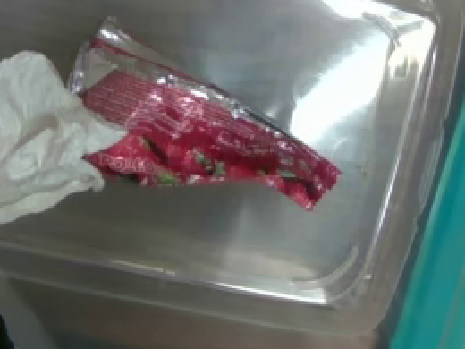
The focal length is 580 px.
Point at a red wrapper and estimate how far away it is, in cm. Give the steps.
Pixel: (201, 140)
Opposite edges: (164, 183), (223, 93)
Size in the image = √((223 − 164)² + (183 − 93)²) = 108 px
True size ≈ 4.9 cm
Distance = focal length × true size ÷ size in the image = 580 × 4.9 ÷ 108 = 26.3 cm
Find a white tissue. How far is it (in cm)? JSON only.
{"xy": [9, 131], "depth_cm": 23.9}
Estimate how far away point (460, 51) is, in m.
0.301
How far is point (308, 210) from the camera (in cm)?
28.8
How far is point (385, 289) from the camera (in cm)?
31.4
